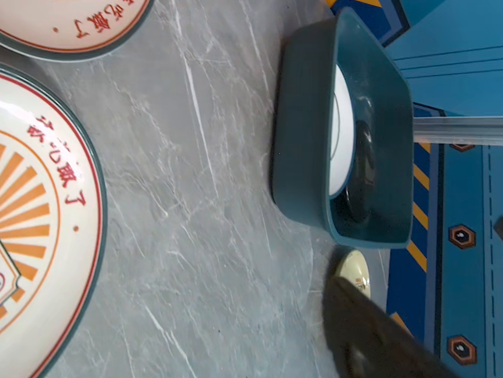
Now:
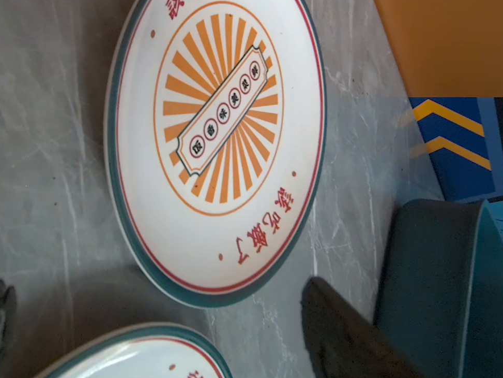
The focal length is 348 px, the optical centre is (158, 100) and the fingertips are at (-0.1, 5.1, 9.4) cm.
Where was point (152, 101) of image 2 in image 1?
out of view
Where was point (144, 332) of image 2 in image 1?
out of view
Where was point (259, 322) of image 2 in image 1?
[127, 108]
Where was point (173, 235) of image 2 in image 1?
out of view
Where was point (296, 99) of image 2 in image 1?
out of view
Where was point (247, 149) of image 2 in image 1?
out of view
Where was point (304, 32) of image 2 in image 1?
out of view
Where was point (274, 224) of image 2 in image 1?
[117, 14]
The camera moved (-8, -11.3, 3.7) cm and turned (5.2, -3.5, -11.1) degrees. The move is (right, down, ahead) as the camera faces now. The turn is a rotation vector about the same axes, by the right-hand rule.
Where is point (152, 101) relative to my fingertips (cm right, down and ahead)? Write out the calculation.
Same point in image 1: out of view, so can't triangulate
Depth by eye ≈ 16.3 cm
Right of the camera = (x − centre x) × depth / focal length = (152 − 158) × 16.3 / 348 = -0.3 cm
Down from the camera = (y − centre y) × depth / focal length = (101 − 100) × 16.3 / 348 = 0.0 cm
From the fingertips = (right, down, depth) − fingertips = (-0.3, 0.0, 16.3) − (-0.1, 5.1, 9.4) = (-0.2, -5.1, 6.9) cm
Would closing now pinch that exact spot? no
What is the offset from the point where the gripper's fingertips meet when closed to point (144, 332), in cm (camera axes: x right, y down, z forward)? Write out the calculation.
Same point in image 1: out of view, so can't triangulate
Depth by eye ≈ 15.0 cm
Right of the camera ≈ -0.6 cm
Down from the camera ≈ 9.3 cm
From the fingertips = (right, down, depth) − fingertips = (-0.6, 9.3, 15.0) − (-0.1, 5.1, 9.4) = (-0.5, 4.2, 5.6) cm
Would closing now pinch that exact spot? no
